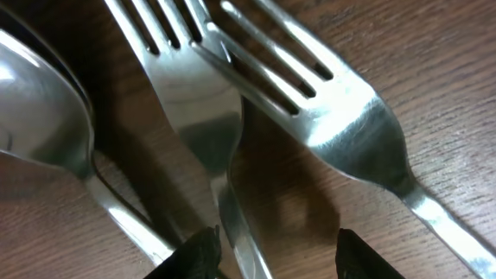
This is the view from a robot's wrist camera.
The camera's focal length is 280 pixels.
Q: If the robot clears objects from left to right in the image, which does it pick first, the shiny metal fork seen at <187, 105> or the large metal spoon seen at <43, 114>?
A: the large metal spoon
Q: If you numbered the shiny metal fork seen at <187, 105> and the large metal spoon seen at <43, 114> from left to right, which would get number 1: the large metal spoon seen at <43, 114> or the shiny metal fork seen at <187, 105>?
A: the large metal spoon
